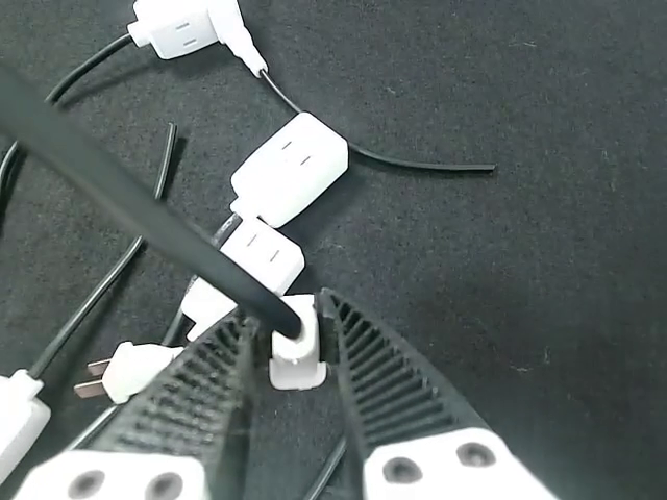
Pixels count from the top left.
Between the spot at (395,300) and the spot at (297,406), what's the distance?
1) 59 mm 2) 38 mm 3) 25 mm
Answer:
1
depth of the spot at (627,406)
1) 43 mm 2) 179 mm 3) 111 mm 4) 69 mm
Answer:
2
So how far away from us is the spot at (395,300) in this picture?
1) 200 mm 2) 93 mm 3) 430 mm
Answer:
1
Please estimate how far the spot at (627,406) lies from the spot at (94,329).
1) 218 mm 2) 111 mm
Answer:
1
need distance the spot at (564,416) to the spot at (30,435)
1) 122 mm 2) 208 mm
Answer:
2
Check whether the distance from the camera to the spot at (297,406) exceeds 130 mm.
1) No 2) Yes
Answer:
2
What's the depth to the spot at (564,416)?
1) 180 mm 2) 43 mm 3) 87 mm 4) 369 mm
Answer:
1
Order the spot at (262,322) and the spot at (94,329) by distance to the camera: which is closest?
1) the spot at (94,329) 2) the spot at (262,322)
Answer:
2
